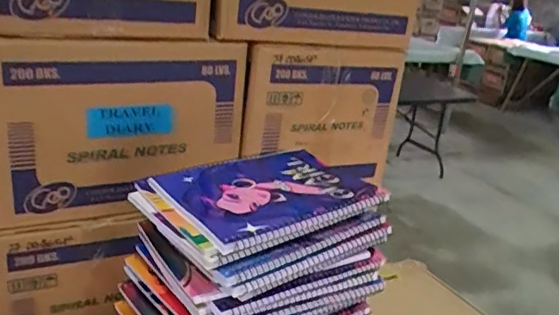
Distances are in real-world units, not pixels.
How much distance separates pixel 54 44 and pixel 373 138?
69.3cm

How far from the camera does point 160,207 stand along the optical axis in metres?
0.509

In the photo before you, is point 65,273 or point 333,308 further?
point 65,273

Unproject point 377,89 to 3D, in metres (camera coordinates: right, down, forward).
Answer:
(0.211, -0.146, 1.172)

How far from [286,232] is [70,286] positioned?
631 millimetres

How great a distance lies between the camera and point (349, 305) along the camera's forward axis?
0.560 m

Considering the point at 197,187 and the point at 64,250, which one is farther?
the point at 64,250

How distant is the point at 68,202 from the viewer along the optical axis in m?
0.922

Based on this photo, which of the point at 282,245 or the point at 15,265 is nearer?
the point at 282,245

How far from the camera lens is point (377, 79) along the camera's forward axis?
1.165 meters

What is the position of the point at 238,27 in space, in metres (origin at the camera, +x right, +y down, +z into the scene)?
(-0.074, -0.237, 0.985)

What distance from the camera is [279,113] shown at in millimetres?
1058

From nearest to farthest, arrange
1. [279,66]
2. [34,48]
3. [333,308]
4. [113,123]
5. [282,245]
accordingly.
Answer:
[282,245]
[333,308]
[34,48]
[113,123]
[279,66]

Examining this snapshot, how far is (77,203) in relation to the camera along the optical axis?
0.933 metres

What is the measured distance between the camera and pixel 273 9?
0.997 metres

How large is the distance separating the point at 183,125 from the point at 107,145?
5.31 inches

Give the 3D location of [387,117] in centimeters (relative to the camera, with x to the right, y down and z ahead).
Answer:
(24.2, -9.0, 121.7)

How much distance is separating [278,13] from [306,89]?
15.9cm

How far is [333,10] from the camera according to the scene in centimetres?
106.6

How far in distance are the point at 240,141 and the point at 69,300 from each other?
42.6 centimetres

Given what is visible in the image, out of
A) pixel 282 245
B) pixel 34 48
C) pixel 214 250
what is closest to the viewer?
pixel 214 250

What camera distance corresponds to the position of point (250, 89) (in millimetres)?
1019

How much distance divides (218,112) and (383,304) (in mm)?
488
